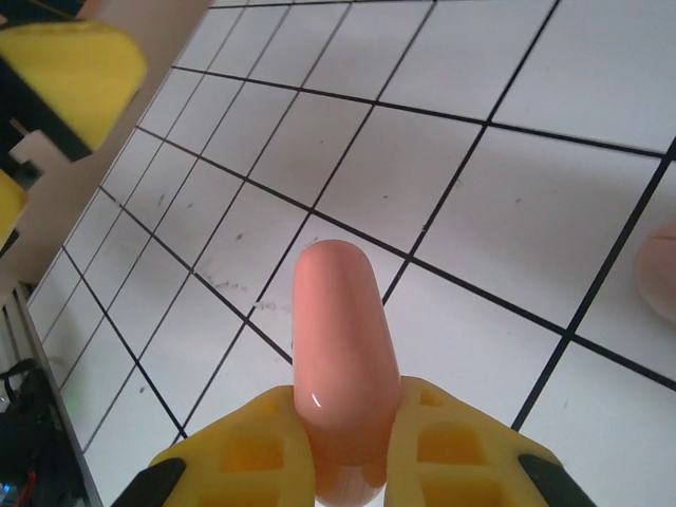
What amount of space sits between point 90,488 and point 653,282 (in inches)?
17.46

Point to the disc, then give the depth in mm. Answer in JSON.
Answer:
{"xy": [663, 269], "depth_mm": 178}

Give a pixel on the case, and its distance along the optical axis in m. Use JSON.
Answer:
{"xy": [342, 338], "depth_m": 0.084}

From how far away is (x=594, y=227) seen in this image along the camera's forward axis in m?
0.210

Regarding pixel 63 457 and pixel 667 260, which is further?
pixel 63 457

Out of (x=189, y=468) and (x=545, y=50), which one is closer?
(x=189, y=468)

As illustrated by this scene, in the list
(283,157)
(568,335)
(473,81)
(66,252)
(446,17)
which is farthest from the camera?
(66,252)

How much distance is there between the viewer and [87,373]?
433mm

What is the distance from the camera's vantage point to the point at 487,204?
0.247 m

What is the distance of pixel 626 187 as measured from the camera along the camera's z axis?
208 mm

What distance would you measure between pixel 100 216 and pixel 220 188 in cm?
24.3

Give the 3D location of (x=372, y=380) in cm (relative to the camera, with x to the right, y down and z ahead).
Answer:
(0.6, 2.3, 7.8)

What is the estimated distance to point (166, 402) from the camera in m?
0.346

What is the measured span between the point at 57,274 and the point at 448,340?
21.89 inches

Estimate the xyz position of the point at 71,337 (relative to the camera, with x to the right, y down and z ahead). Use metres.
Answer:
(-0.309, 0.092, 0.480)

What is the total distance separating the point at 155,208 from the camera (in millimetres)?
473

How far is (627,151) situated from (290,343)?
231mm

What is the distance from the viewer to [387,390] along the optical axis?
0.258ft

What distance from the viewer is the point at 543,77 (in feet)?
0.840
